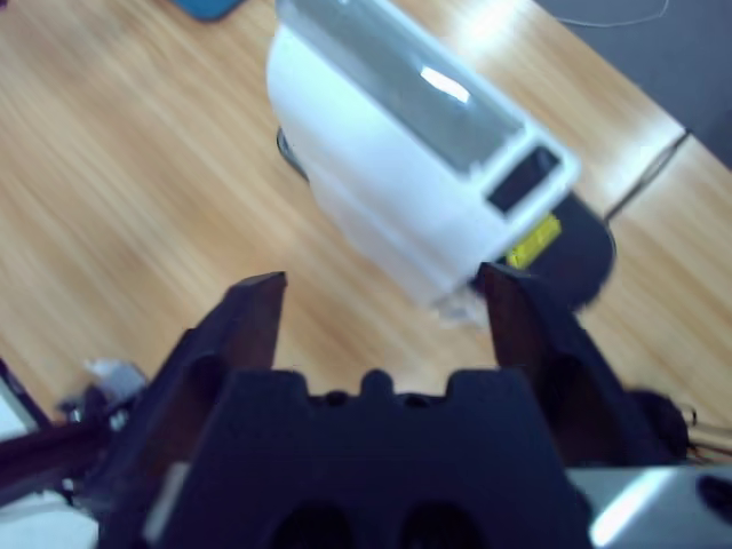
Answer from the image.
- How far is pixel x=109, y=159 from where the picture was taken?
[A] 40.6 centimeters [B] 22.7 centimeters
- A
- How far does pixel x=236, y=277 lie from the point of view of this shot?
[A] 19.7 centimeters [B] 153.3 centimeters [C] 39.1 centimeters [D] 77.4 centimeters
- C
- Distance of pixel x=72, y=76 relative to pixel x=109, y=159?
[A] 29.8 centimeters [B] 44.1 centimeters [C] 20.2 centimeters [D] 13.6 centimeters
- D
